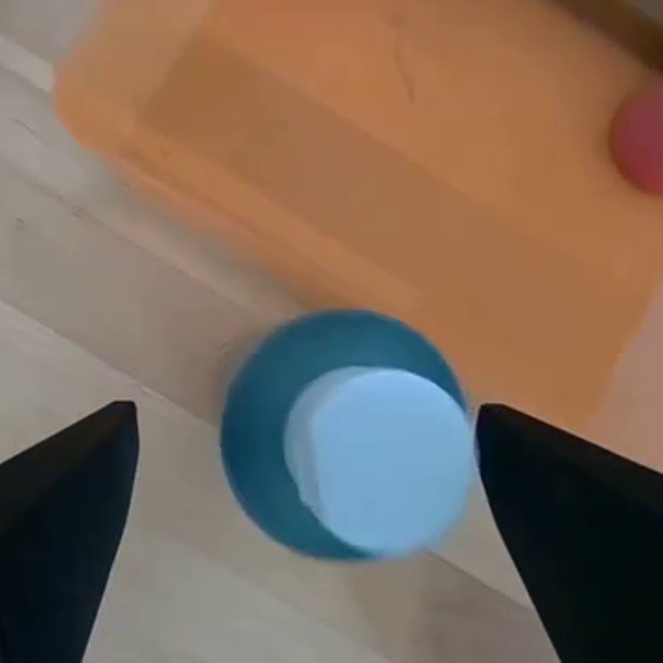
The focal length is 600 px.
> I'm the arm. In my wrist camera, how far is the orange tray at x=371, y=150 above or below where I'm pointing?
Up 3.7cm.
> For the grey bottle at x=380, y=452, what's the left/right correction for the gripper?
Right 0.8cm.
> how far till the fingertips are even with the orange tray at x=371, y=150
~17.3cm.
